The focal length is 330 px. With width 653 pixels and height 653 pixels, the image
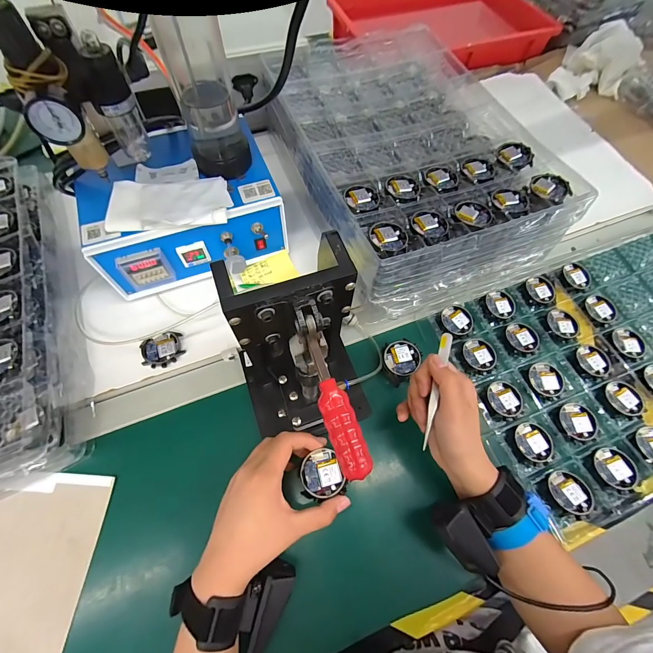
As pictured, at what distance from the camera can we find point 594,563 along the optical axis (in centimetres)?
94.5

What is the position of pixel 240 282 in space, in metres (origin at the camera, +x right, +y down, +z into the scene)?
(-0.120, -0.062, 0.467)

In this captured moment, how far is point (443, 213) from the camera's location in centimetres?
40.6

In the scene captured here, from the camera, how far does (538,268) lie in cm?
49.5

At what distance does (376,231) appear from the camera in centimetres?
38.2

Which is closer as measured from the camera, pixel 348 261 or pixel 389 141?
pixel 348 261

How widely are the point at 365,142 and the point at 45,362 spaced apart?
489 mm

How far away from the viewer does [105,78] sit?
1.008ft

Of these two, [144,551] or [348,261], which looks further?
[144,551]

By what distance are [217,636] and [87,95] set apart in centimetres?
47.5

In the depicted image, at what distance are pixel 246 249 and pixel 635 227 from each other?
0.625 m

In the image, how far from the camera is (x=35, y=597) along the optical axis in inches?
12.50

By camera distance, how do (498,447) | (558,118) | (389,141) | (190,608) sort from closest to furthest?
(190,608) < (498,447) < (389,141) < (558,118)

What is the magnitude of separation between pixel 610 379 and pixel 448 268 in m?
0.261

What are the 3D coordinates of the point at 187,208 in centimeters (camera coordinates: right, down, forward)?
(-15.4, -13.1, 37.0)

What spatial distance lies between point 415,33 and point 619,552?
140.8cm

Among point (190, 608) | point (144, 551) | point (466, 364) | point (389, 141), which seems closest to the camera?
point (190, 608)

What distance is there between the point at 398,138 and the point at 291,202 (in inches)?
7.34

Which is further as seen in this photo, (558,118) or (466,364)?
(558,118)

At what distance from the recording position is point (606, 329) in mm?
471

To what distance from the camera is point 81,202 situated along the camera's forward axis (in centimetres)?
39.5

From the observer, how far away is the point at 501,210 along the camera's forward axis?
40.8 cm

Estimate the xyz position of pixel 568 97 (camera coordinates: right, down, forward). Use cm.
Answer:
(51.2, -48.3, 70.4)
